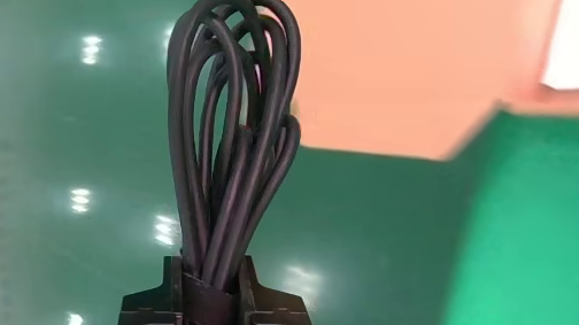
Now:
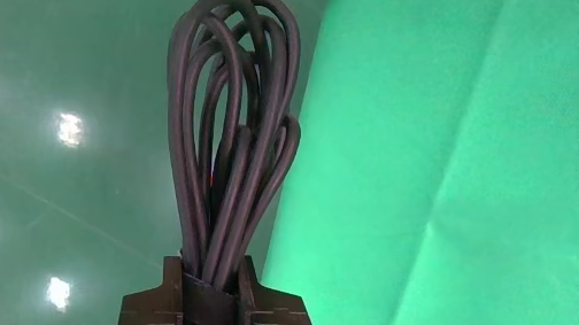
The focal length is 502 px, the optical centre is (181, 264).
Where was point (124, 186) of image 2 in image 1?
hidden
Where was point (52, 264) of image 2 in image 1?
out of view
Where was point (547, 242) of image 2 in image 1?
out of view
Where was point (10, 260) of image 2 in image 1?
out of view
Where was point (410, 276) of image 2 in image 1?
out of view
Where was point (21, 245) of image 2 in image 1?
out of view
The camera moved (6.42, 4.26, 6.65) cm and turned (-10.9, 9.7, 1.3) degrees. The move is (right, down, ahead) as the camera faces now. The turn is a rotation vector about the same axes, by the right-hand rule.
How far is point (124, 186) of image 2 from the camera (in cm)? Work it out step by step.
Same point in image 1: hidden, so can't triangulate
Estimated depth ≈ 51.5 cm
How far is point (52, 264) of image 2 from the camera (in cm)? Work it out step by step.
Same point in image 1: out of view, so can't triangulate
Estimated depth ≈ 64.4 cm
